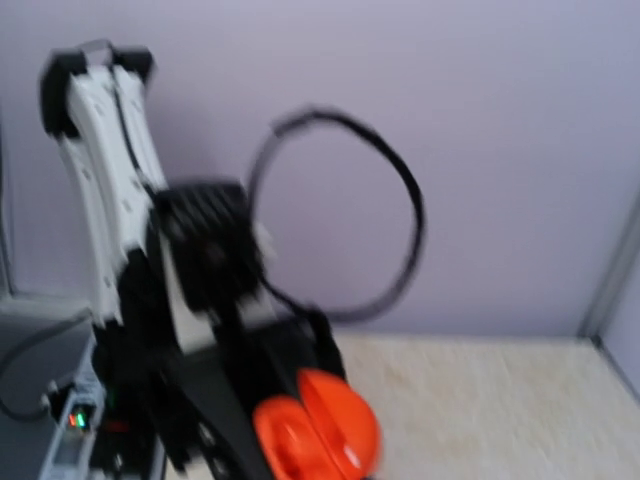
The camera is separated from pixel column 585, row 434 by 0.65m.
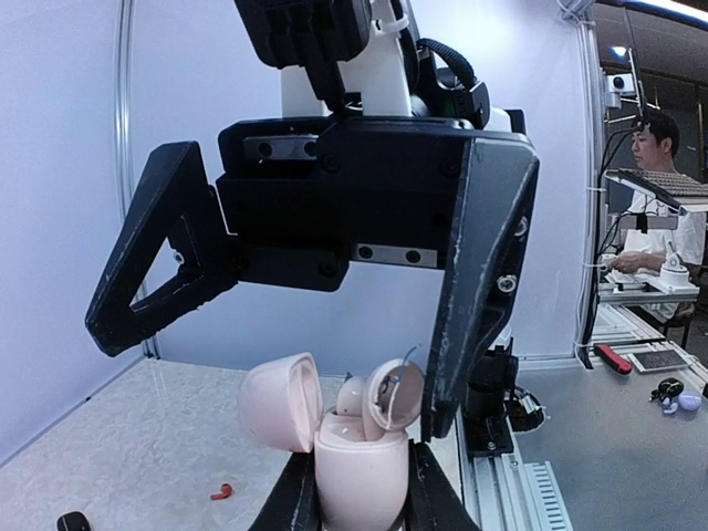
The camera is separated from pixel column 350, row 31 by 0.10m.
